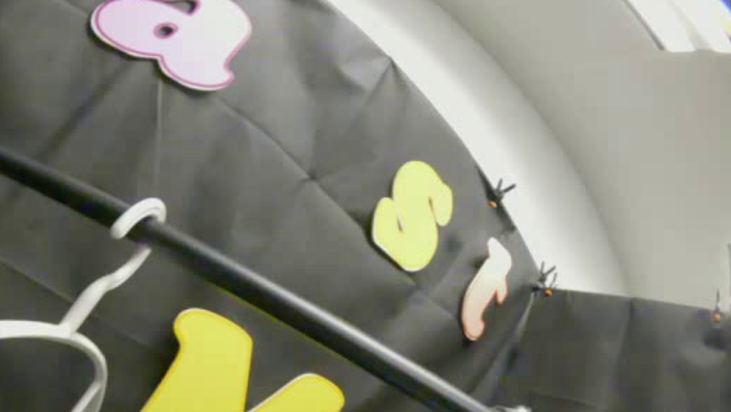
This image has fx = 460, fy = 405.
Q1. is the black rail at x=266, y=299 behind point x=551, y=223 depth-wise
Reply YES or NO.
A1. NO

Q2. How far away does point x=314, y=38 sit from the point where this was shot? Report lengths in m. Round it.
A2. 0.75 meters

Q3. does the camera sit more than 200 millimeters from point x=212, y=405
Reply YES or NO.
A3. YES

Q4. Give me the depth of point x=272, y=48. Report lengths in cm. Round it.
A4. 68 centimeters

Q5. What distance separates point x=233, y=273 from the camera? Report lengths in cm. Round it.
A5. 20 centimeters

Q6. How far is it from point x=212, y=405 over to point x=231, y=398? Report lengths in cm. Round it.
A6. 3 centimeters

